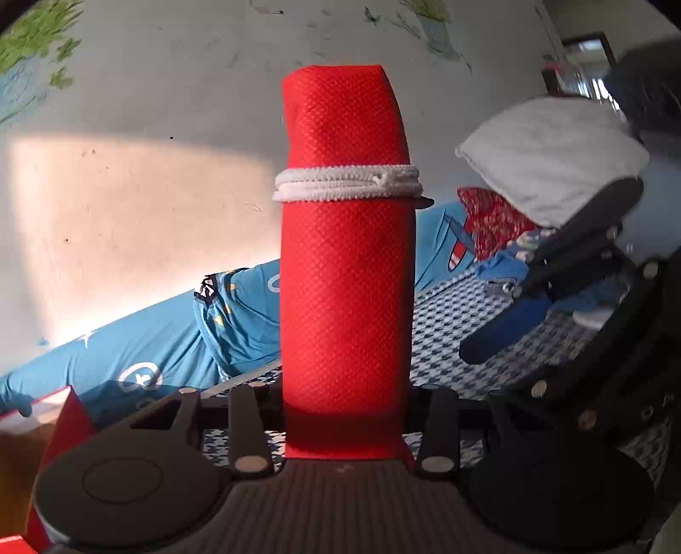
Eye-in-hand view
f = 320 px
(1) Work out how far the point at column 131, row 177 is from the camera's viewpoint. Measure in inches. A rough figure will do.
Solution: 17 inches
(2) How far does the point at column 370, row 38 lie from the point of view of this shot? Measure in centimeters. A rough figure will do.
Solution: 65 centimeters
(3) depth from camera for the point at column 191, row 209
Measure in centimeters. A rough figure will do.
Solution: 51 centimeters
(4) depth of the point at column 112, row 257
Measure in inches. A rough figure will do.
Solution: 18 inches
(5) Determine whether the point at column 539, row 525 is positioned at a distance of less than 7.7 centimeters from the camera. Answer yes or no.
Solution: Yes
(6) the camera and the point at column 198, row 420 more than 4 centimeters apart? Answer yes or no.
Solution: Yes
